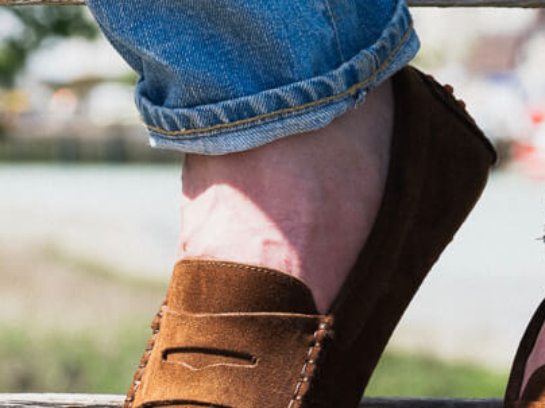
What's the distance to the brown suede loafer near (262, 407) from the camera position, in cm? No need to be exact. About 86 centimetres
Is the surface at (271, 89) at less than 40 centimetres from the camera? No
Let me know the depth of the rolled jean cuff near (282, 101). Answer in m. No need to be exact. About 0.87 metres
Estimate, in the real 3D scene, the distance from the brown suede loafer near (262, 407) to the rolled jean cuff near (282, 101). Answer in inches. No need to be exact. About 5 inches
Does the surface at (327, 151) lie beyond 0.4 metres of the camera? Yes
